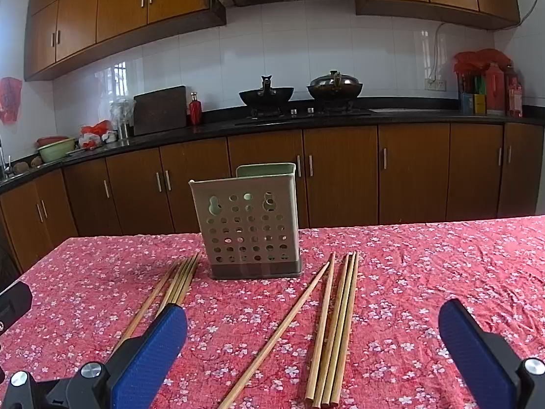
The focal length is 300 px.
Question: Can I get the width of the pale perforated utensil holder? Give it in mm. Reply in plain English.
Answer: Approximately 127 mm.

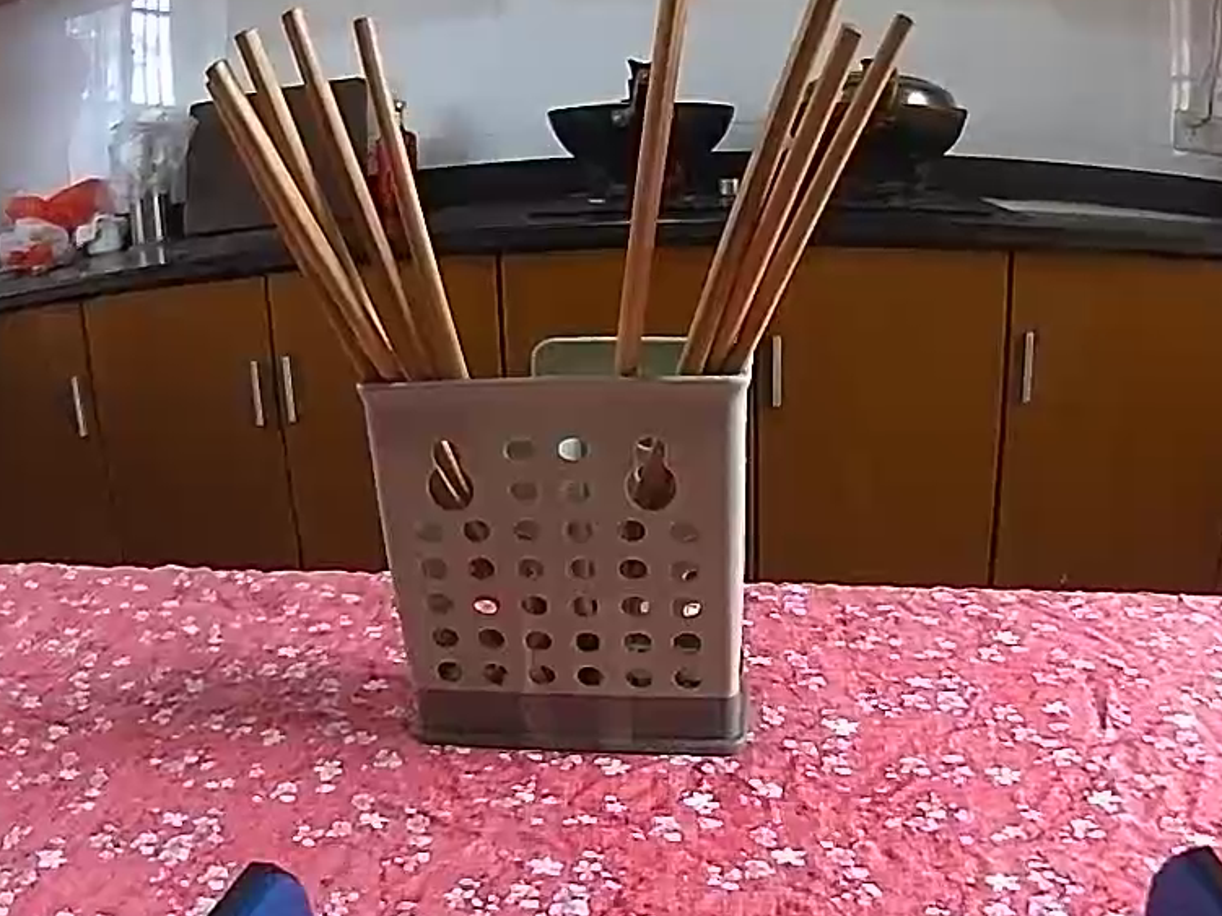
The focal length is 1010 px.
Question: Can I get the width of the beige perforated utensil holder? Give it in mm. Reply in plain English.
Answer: Approximately 126 mm.

